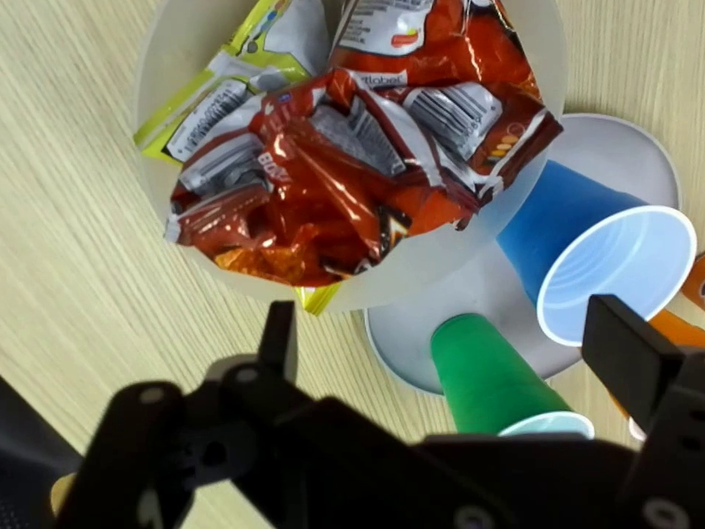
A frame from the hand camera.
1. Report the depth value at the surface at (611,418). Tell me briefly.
Close to 23.1 inches.
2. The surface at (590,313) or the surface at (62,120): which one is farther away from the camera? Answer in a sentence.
The more distant is the surface at (62,120).
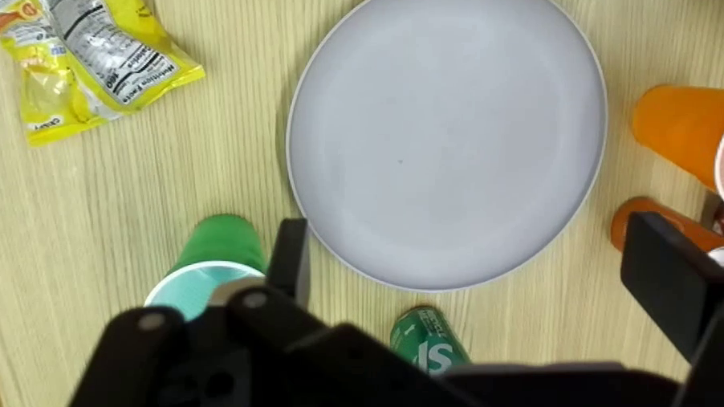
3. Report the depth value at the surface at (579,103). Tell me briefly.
Close to 19.1 inches.
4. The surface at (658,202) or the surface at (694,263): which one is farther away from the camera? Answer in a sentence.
The more distant is the surface at (658,202).
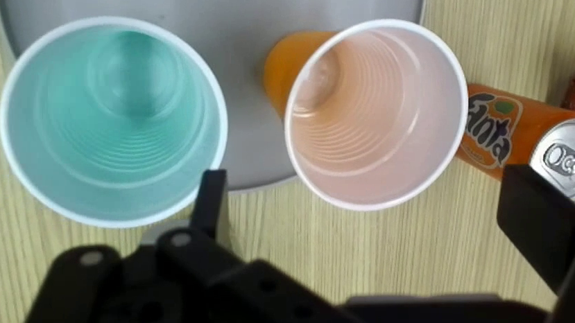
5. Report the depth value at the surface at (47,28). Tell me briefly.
Close to 11.8 inches.
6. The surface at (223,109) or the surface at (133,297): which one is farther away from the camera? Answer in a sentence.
The more distant is the surface at (223,109).
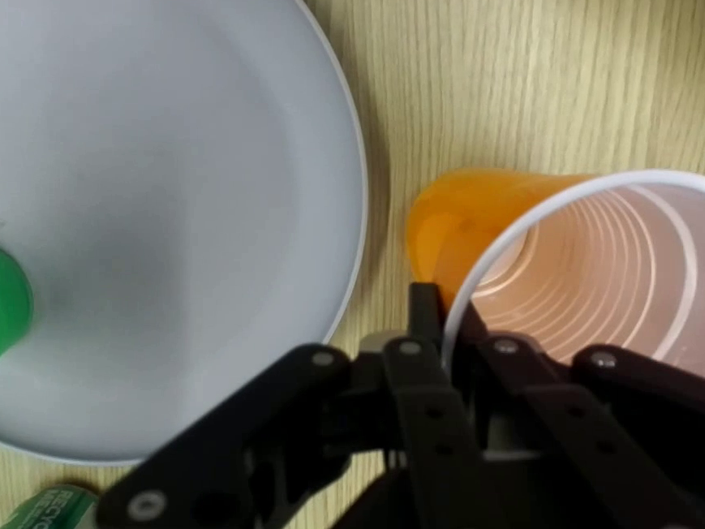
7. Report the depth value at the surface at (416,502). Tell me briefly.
Close to 3.1 inches.
